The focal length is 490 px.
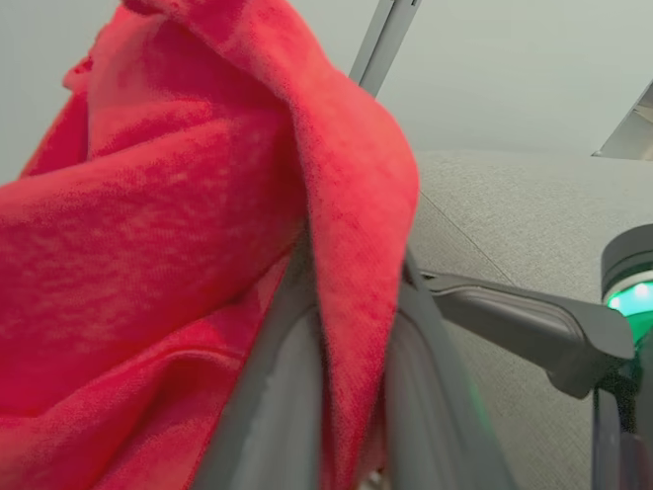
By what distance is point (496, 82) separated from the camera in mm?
924

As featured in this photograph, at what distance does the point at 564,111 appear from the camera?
1110 millimetres

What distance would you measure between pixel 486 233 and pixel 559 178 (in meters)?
0.20

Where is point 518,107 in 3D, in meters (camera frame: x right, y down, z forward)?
(0.415, -0.297, 1.014)

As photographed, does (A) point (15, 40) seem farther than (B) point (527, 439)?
Yes

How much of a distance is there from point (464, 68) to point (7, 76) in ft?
2.31

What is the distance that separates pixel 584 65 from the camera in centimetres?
102.1

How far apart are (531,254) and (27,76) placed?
568 millimetres

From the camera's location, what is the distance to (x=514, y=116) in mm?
1029

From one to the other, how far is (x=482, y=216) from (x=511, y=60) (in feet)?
1.80

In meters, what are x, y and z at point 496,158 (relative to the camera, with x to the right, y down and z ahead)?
(0.223, -0.113, 0.622)

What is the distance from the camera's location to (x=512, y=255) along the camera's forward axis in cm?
46.8

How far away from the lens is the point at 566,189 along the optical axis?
1.930 ft

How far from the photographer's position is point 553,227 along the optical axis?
503 millimetres

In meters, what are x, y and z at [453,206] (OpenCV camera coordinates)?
(0.135, -0.040, 0.509)

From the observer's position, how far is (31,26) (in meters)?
0.49

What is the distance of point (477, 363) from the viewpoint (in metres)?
0.44

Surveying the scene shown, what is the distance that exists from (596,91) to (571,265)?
867 mm

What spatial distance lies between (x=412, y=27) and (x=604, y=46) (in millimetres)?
553
